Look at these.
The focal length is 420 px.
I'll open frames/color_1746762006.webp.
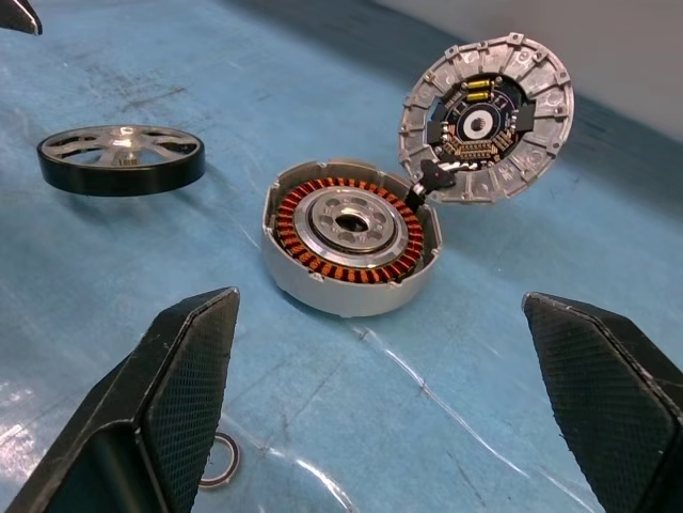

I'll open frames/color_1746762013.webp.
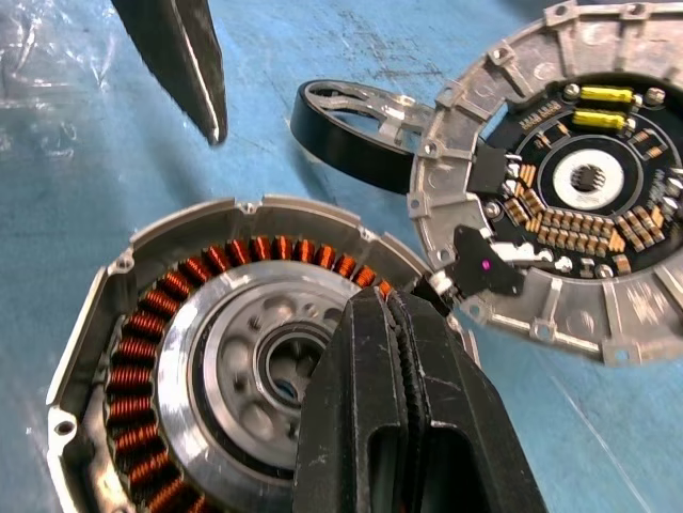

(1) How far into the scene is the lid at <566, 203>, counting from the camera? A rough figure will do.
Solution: 108 mm
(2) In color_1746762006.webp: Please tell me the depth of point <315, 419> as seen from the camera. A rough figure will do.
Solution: 171 mm
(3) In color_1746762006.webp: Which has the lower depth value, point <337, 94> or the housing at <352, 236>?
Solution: the housing at <352, 236>
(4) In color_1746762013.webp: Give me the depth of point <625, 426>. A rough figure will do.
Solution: 148 mm
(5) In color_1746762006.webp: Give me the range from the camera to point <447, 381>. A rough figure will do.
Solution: 193 mm
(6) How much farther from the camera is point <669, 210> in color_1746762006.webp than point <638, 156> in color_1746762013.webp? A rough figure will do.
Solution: 225 mm
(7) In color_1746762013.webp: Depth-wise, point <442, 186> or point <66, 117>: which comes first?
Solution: point <442, 186>
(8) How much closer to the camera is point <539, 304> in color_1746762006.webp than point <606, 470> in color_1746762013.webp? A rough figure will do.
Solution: 40 mm
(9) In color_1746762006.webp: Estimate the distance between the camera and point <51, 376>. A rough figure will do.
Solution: 165 mm
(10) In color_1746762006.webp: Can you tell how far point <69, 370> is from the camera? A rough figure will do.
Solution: 167 mm
